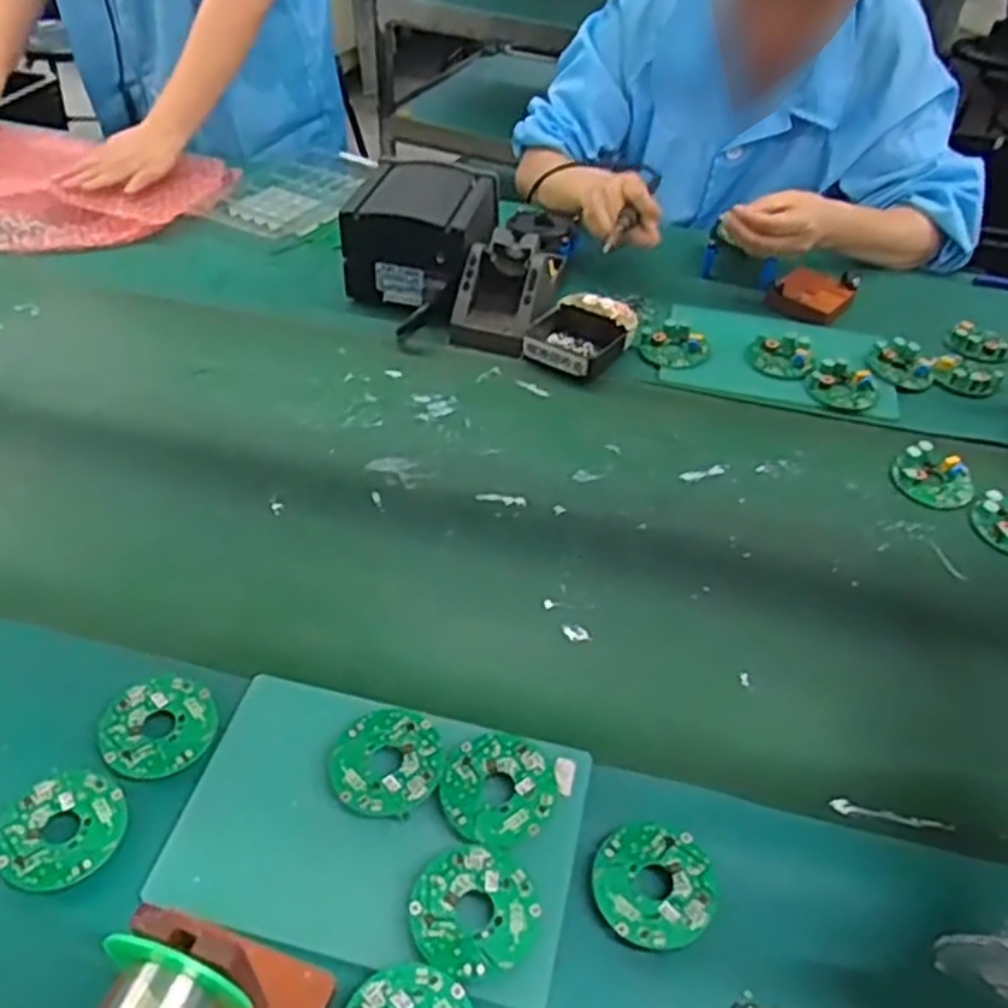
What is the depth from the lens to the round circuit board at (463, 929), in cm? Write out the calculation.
Edges: (469, 844), (469, 982)
True span parallel to the image plane: about 7.2 cm
Span in pixels = 982 - 844 = 138 px
Focal length: about 850 px
Distance from the camera = focal length * true span / span in pixels = 850 * 7.2 / 138 = 44.3 cm
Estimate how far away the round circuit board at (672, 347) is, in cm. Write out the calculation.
Edges: (636, 348), (708, 346)
True span parallel to the image plane: about 7.1 cm
Span in pixels = sqrt((708 - 636)^2 + (348 - 346)^2) = 72 px
Distance from the camera = focal length * true span / span in pixels = 850 * 7.1 / 72 = 83.8 cm
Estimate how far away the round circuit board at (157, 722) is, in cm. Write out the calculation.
Edges: (96, 728), (218, 728)
True span parallel to the image plane: about 7.3 cm
Span in pixels = 218 - 96 = 122 px
Distance from the camera = focal length * true span / span in pixels = 850 * 7.3 / 122 = 50.9 cm
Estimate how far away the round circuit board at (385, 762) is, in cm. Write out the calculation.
Edges: (327, 762), (443, 762)
True span parallel to the image plane: about 6.8 cm
Span in pixels = 443 - 327 = 116 px
Distance from the camera = focal length * true span / span in pixels = 850 * 6.8 / 116 = 49.8 cm
